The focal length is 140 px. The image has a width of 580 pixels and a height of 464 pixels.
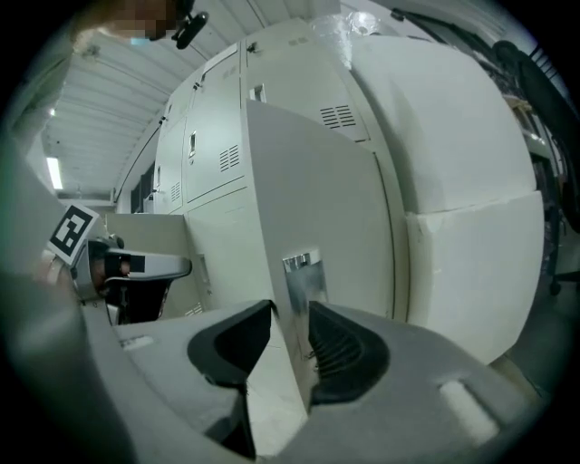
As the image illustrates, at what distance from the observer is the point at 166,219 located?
348 mm

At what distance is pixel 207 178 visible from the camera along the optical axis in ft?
1.192

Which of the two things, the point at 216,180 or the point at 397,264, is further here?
the point at 216,180

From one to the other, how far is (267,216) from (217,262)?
345mm

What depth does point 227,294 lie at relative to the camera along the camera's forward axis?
0.366m

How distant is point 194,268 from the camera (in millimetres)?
409

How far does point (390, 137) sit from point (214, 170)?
457 millimetres

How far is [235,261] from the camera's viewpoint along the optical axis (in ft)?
1.133

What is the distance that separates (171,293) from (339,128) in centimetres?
66.1

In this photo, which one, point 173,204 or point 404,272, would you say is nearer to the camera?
point 404,272

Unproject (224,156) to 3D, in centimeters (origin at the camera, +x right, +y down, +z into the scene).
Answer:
(-19.1, -21.8, 33.8)

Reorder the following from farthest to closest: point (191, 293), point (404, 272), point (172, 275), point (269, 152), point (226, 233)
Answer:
point (191, 293) > point (226, 233) > point (404, 272) > point (172, 275) > point (269, 152)

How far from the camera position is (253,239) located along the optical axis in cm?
32.2

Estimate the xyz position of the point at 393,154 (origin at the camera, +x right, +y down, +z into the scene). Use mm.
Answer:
(213, -162, 221)

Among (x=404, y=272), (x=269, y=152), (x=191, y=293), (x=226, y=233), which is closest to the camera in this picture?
(x=269, y=152)

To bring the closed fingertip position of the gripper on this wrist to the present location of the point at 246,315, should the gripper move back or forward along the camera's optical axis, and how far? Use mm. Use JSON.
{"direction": "back", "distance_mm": 31}

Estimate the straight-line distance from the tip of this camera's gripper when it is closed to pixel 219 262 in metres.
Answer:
0.328

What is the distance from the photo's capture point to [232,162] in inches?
12.98

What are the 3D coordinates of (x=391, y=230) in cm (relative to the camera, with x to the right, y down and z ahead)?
(19.4, -0.4, 22.9)

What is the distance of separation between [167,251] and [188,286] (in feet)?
0.477

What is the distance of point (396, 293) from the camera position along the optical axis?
0.230 meters

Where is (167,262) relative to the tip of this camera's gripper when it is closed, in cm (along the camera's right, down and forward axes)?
(-14.5, -1.7, 2.5)

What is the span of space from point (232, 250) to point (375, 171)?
1.228 feet

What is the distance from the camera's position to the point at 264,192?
105mm

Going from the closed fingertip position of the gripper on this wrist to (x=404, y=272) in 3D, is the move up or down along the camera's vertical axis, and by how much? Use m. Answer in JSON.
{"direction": "down", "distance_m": 0.027}

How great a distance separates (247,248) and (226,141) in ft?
1.038
